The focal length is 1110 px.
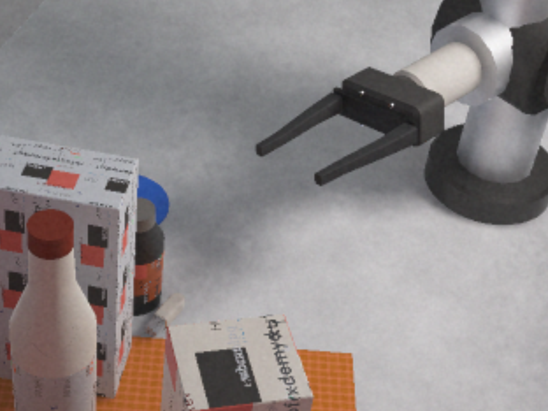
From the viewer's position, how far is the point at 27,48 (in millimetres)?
1267

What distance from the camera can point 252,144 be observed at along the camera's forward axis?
1177 mm

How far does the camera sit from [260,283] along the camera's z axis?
102.1cm

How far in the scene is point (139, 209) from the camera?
0.92 metres

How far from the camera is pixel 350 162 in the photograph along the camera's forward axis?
88.0 cm

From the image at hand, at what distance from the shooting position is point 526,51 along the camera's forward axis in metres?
0.98

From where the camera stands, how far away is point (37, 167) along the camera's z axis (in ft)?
2.60
